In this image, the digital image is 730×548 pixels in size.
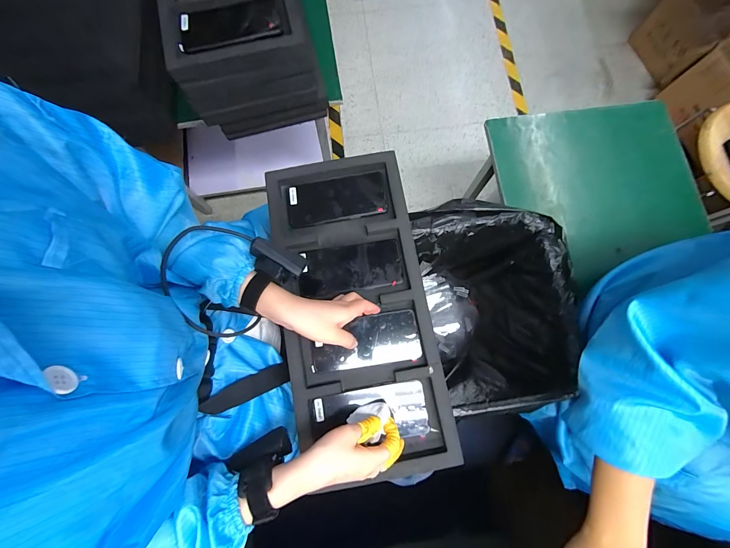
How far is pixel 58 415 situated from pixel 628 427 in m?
0.487

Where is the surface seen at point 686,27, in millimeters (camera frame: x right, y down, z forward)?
(1128, -864, 1082)

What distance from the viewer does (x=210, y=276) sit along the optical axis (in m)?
0.353

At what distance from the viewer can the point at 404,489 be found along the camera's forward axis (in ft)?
3.518

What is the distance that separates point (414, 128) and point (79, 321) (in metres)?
1.205

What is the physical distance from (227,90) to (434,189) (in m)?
0.758

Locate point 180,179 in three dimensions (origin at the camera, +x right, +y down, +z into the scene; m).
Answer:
(-0.217, -0.110, 0.362)

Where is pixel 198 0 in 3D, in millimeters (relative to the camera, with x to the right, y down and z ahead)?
(-283, -464, 524)

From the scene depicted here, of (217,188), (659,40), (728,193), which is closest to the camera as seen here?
(728,193)

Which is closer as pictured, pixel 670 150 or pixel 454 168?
pixel 670 150

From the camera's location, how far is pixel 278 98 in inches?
22.74

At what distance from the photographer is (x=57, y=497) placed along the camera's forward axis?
18.9 centimetres

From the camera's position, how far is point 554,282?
1.658 ft

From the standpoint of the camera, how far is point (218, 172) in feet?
3.414

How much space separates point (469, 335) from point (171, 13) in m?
0.942

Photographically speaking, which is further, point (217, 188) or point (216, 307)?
point (217, 188)

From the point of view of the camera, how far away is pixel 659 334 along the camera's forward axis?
29.0 centimetres

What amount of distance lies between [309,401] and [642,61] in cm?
173.5

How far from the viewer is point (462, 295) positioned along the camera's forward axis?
2.857 ft

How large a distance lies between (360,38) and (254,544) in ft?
6.365

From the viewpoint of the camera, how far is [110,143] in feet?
1.002

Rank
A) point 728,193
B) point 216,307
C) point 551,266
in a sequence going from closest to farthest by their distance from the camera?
point 216,307
point 551,266
point 728,193

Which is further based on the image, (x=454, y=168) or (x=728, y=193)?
(x=454, y=168)
